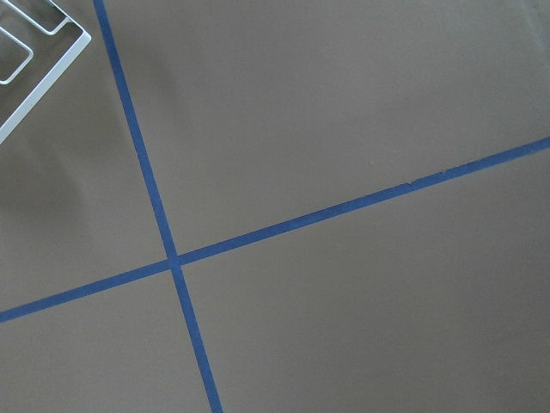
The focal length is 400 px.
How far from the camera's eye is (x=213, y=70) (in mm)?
387

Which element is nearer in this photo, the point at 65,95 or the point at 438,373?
the point at 438,373

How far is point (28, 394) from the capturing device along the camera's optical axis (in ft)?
1.230

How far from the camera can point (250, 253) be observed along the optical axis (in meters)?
0.375

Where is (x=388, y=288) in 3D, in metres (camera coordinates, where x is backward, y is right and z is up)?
(-0.368, 0.104, -0.073)

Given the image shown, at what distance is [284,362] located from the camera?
14.47 inches

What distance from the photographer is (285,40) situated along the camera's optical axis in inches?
15.24

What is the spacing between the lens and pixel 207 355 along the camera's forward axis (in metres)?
0.371

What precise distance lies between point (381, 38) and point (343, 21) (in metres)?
0.041

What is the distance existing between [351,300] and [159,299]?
180 mm

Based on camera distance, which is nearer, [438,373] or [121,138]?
[438,373]

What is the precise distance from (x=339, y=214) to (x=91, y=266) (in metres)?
0.240

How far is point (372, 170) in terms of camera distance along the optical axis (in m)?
0.375

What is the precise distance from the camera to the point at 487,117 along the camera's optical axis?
37.5 cm

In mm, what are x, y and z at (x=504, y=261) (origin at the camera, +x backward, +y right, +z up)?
(-365, 210, -49)

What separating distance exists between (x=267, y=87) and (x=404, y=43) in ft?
0.450

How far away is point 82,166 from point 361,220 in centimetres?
27.1

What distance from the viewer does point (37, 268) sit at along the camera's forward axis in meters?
0.382

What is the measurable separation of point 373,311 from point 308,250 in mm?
81

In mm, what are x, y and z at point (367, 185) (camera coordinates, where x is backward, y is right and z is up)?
(-374, 86, 22)
